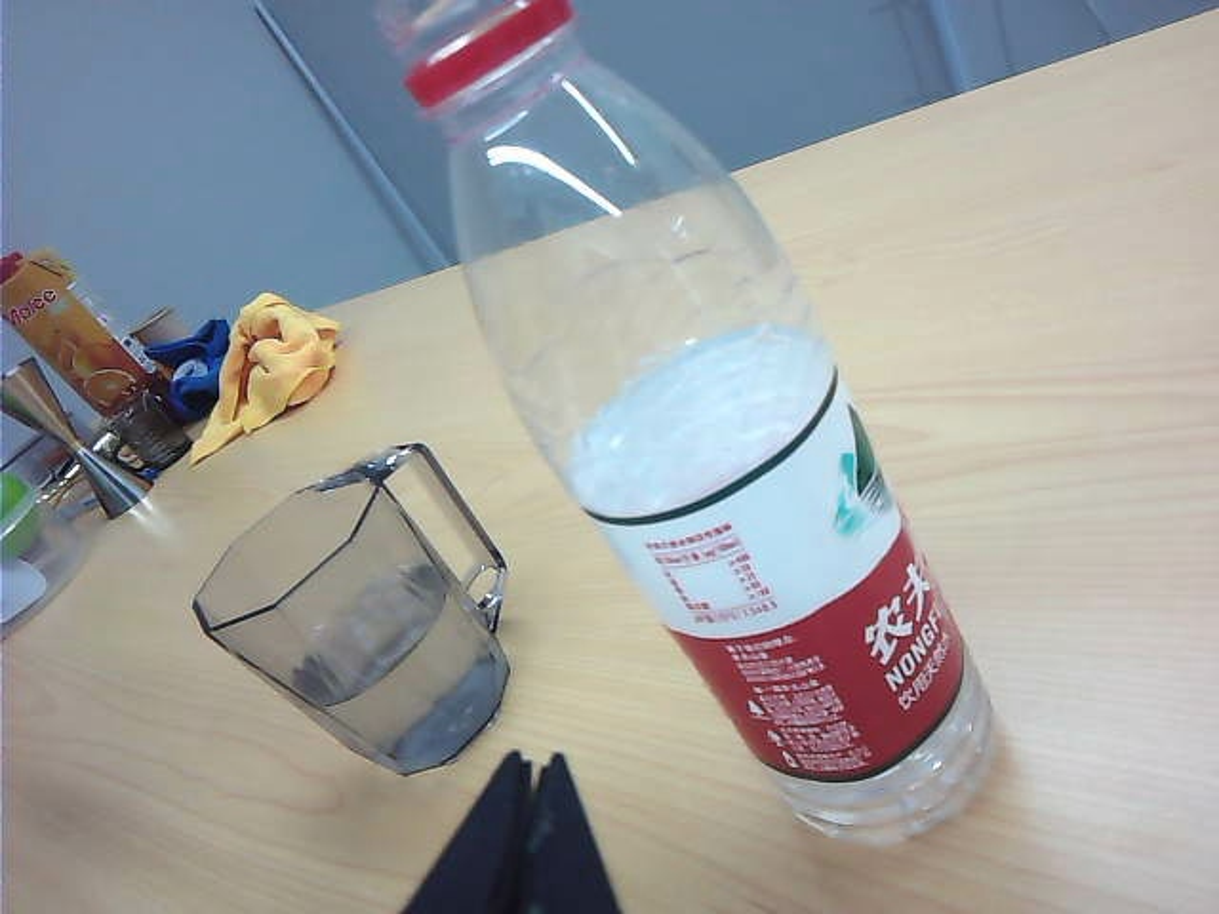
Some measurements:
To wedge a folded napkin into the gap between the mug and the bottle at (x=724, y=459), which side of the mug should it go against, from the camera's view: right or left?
Right.
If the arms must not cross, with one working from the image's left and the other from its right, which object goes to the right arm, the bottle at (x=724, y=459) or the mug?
The bottle.
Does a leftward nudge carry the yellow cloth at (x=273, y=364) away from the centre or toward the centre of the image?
Away from the centre.
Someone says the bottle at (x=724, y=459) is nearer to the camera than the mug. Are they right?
Yes.
